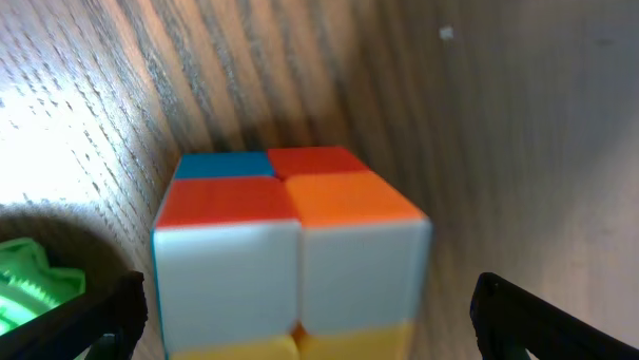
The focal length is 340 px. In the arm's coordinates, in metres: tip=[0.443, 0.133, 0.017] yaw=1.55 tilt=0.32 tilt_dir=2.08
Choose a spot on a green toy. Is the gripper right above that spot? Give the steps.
Green toy: pixel (17, 287)
Where the gripper would land: (281, 247)
Error right in the image ≈ -0.068 m
Error up in the image ≈ 0.009 m, ignoring height (the point only appears below the landing spot because of the viewpoint)
Image right, in the arm's axes = (cos(yaw), sin(yaw)) = (cos(1.55), sin(1.55)) = (0.021, 1.000)
Image up, in the arm's axes = (-sin(yaw), cos(yaw)) = (-1.000, 0.021)
Move = error right × image right + error up × image up = -0.068 × (0.021, 1.000) + 0.009 × (-1.000, 0.021) = (-0.010, -0.068) m
Goal = tip + move = (0.443, 0.133) + (-0.010, -0.068) = (0.433, 0.065) m
Length of the move = √((-0.010)² + (-0.068)²) = 0.069 m
Lined up (within 0.02 m)? 0.069 ≥ 0.02, so no
